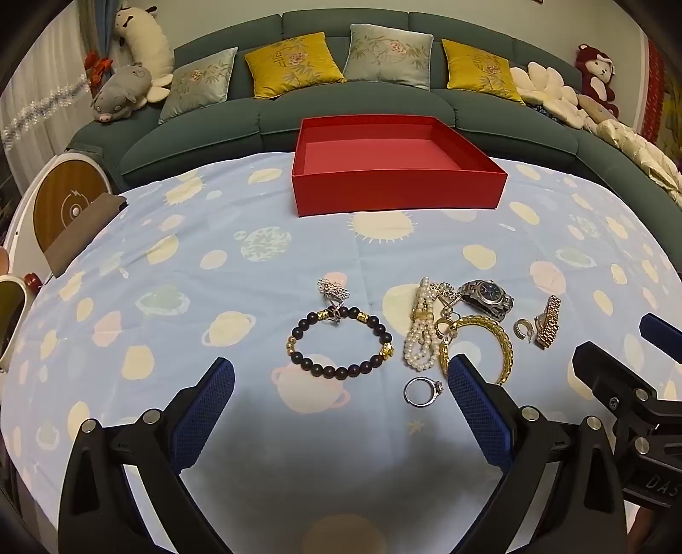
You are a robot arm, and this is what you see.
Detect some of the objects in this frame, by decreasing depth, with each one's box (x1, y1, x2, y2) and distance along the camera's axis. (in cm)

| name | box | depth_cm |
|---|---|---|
| red box | [292, 115, 507, 216] | 35.6 |
| silver wristwatch | [458, 280, 514, 322] | 17.8 |
| gold bangle | [439, 315, 513, 385] | 17.8 |
| pearl bracelet | [404, 277, 439, 371] | 17.3 |
| silver ring | [403, 376, 444, 408] | 15.3 |

